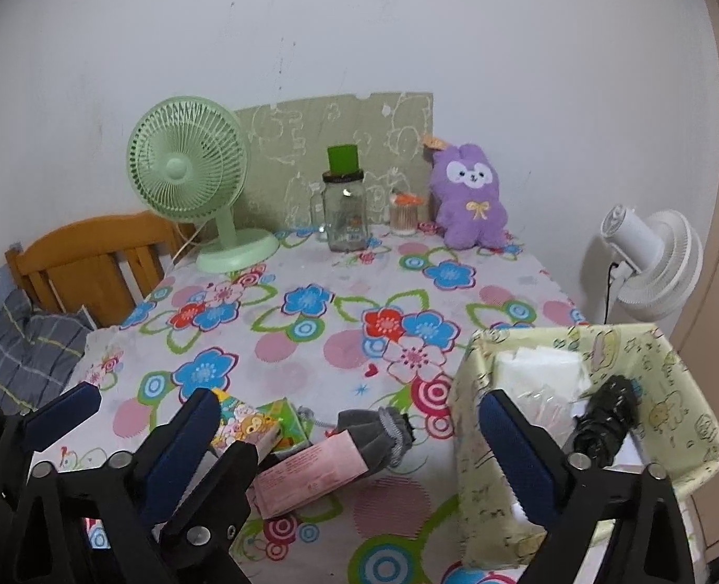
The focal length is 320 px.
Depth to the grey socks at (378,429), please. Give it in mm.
approx. 231 mm
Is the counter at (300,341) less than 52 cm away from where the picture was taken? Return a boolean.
true
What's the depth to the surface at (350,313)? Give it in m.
approx. 0.420 m
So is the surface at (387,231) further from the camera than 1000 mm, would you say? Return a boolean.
false
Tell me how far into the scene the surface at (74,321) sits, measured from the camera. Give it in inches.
approx. 28.1 in
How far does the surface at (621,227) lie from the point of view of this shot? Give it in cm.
approx. 50.3 cm
